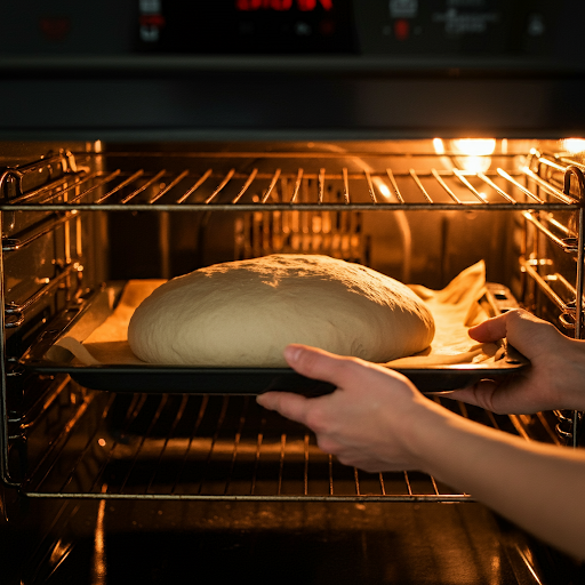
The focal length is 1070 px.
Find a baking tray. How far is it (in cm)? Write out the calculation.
Position in the image: (237, 376)
Edges: (24, 355), (528, 366)
Size in the image = √((528 - 24)² + (366 - 355)²) = 504 px
Physical size ≈ 39.1 cm
Depth = focal length × physical size / size in the image = 1070 × 39.1 / 504 = 83.0 cm
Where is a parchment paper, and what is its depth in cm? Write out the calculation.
Position in the image: (441, 305)
Edges: (50, 350), (486, 315)
Size in the image = √((486 - 50)² + (350 - 315)²) = 437 px
Physical size ≈ 41.1 cm
Depth = focal length × physical size / size in the image = 1070 × 41.1 / 437 = 100.6 cm
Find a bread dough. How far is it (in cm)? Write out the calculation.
Position in the image: (279, 313)
Edges: (130, 320), (425, 309)
Size in the image = √((425 - 130)² + (320 - 309)²) = 295 px
Physical size ≈ 24.8 cm
Depth = focal length × physical size / size in the image = 1070 × 24.8 / 295 = 90.0 cm
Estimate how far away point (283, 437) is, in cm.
105.3
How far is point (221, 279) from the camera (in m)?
0.923
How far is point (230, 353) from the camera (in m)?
0.880
